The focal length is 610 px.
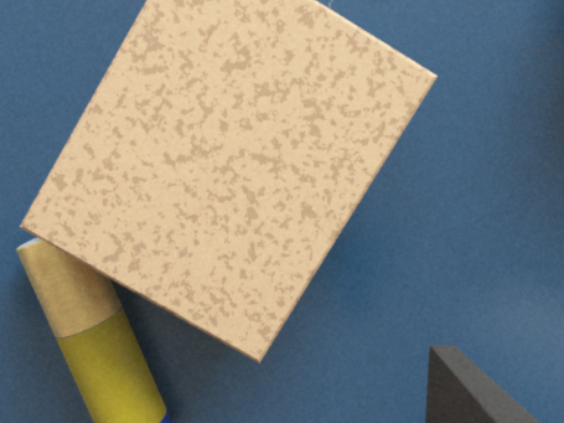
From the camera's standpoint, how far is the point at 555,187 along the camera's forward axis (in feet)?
0.562

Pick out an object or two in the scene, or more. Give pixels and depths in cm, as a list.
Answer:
- box (226,145): 12.2 cm
- battery (102,357): 14.9 cm

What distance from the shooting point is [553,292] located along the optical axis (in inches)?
6.93

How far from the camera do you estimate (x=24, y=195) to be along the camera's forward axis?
0.523 ft

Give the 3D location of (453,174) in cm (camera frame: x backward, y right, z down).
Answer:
(-16.8, 4.6, -1.0)

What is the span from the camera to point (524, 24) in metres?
0.164

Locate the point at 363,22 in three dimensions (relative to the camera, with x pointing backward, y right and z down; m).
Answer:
(-0.160, 0.021, -0.050)

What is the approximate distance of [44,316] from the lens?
16.5 centimetres

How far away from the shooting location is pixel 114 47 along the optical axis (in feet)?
0.510

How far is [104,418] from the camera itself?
0.152 m

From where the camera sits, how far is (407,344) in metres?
0.175
